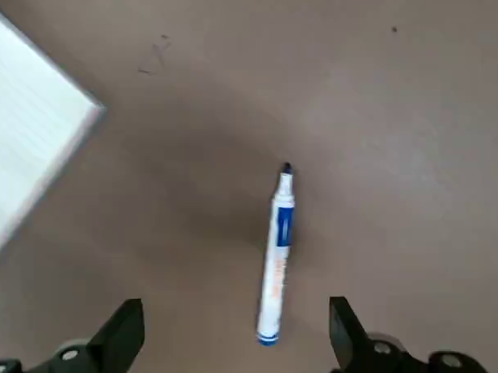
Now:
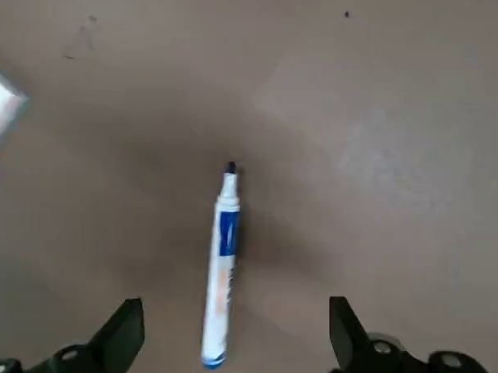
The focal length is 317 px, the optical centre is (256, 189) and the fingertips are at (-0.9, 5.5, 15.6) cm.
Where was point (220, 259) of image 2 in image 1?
[276, 249]
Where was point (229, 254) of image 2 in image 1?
[285, 245]
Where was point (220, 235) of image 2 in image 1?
[278, 228]
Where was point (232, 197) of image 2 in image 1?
[288, 195]
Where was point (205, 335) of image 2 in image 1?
[261, 315]
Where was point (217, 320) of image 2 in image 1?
[273, 302]
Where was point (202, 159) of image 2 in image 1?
[260, 160]
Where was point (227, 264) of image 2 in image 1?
[282, 253]
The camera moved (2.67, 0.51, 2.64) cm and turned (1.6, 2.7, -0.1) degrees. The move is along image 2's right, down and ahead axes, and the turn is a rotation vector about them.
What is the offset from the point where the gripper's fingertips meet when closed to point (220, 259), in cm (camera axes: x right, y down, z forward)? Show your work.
In image 1: (276, 249)
Lens distortion: small
With the camera's turn undone = (276, 249) rotated by (-1.6, -2.7, 0.1) degrees = (261, 258)
Shift in x = 261 - 220 = 41 px
Pixels from centre = 261 - 256 = 5 px
Depth = (focal length · move right - pixels from centre · move ahead) / shift = (317 · 2.67 - 5 · 2.64) / 41 = (846.39 - 13.2) / 41 = 833.19 / 41 = 20.3 cm
Right of the camera = (x - centre x) · depth / focal length = (220 - 256) · 20.3 / 317 = -2.3 cm
Down from the camera = (y - centre y) · depth / focal length = (259 - 189) · 20.3 / 317 = 4.5 cm
From the fingertips = (right, down, depth) - fingertips = (-2.3, 4.5, 20.3) - (-0.9, 5.5, 15.6) = (-1.4, -1.0, 4.7) cm
If I closed now, would that point be between the fingertips? no
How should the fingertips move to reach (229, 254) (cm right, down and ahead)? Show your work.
In image 1: (285, 245)
Lens distortion: small
With the camera's turn undone = (285, 245) rotated by (-1.6, -2.7, 0.1) degrees = (270, 254)
Shift in x = 270 - 229 = 41 px
Pixels from centre = 270 - 256 = 14 px
Depth = (focal length · move right - pixels from centre · move ahead) / shift = (317 · 2.67 - 14 · 2.64) / 41 = (846.39 - 36.96) / 41 = 809.43 / 41 = 19.7 cm
Right of the camera = (x - centre x) · depth / focal length = (229 - 256) · 19.7 / 317 = -1.7 cm
Down from the camera = (y - centre y) · depth / focal length = (254 - 189) · 19.7 / 317 = 4.0 cm
From the fingertips = (right, down, depth) - fingertips = (-1.7, 4.0, 19.7) - (-0.9, 5.5, 15.6) = (-0.8, -1.5, 4.1) cm
If I closed now, would that point be between the fingertips? no
